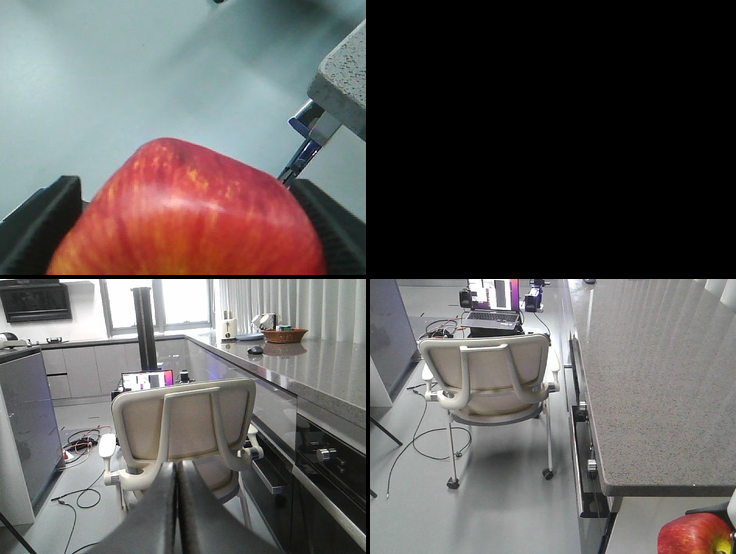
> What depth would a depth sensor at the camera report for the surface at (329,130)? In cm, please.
40
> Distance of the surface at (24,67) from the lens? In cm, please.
131
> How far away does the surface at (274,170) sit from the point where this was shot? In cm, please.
114
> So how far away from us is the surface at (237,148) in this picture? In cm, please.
117
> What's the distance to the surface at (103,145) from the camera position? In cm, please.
119
